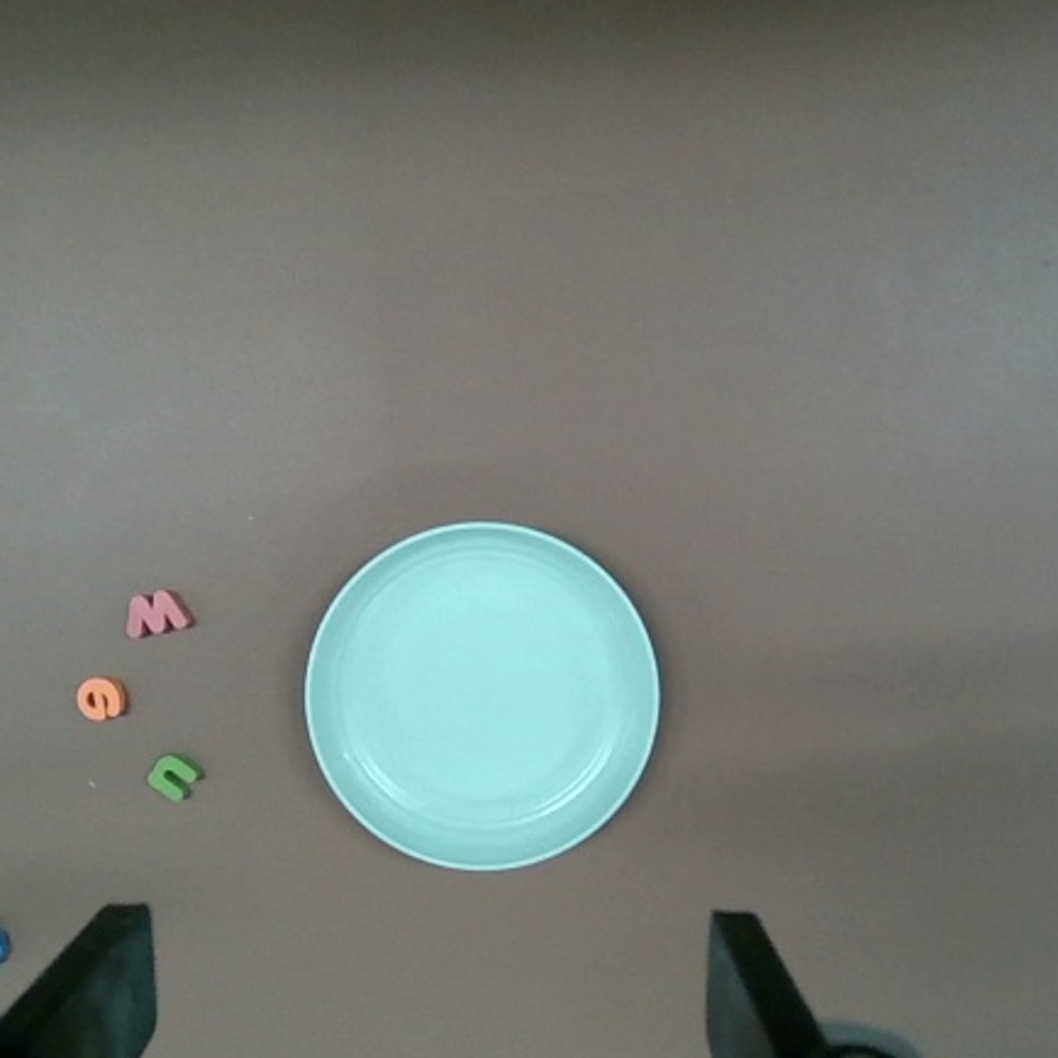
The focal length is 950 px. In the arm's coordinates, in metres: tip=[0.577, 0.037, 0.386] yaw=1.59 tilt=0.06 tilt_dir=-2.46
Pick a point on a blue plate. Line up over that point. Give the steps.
Blue plate: at (481, 681)
Where the gripper would land: (500, 646)
Offset right in the picture ≈ -0.011 m
Offset up in the picture ≈ -0.021 m
Picture right, in the arm's axes = (cos(yaw), sin(yaw)) = (cos(1.59), sin(1.59)) = (-0.019, 1.000)
Picture up, in the arm's axes = (-sin(yaw), cos(yaw)) = (-1.000, -0.019)
Move = offset right × picture right + offset up × picture up = -0.011 × (-0.019, 1.000) + (-0.021) × (-1.000, -0.019) = (0.021, -0.011) m
New position = tip + move = (0.577, 0.037) + (0.021, -0.011) = (0.598, 0.026) m
Length of the move = √(0.021² + (-0.011)²) = 0.024 m
Already lined up (within 0.02 m)? 0.024 ≥ 0.02, so no
